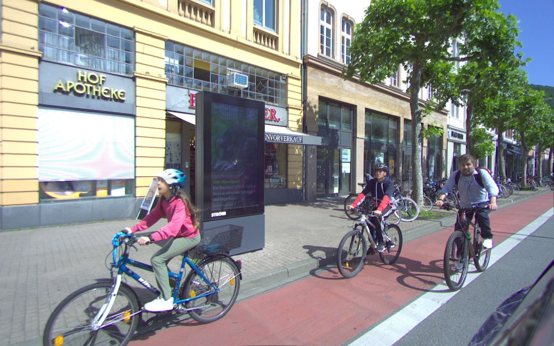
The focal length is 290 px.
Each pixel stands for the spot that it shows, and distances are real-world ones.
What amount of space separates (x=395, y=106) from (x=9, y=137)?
17.4 metres

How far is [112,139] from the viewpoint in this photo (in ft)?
25.1

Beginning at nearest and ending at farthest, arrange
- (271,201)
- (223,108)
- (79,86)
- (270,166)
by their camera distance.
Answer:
(223,108)
(79,86)
(271,201)
(270,166)

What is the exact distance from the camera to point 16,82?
6.29 meters

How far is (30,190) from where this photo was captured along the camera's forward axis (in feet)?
21.3

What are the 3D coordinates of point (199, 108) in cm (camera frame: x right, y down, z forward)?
(-114, -90, 442)

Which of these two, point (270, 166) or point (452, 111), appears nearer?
point (270, 166)

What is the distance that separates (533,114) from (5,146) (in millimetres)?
23907

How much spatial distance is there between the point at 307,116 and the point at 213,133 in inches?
327

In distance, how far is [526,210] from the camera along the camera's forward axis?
1111cm

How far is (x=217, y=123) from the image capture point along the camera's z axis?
15.0ft

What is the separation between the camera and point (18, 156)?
20.8 ft

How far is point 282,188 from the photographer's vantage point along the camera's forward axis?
38.1 feet

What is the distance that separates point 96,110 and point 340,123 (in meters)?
10.5

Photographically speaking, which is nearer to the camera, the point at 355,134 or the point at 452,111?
the point at 355,134

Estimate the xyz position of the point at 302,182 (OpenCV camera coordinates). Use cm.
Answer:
(129, 55, 1245)

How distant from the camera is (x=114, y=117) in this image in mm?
7691

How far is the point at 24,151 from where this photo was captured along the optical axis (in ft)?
21.0

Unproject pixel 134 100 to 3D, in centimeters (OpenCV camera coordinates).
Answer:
(-386, -186, 797)

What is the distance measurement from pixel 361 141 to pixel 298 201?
17.7 feet

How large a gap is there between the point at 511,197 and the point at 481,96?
534cm

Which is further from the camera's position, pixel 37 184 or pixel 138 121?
pixel 138 121

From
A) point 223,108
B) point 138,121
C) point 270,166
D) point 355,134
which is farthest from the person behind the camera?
point 355,134
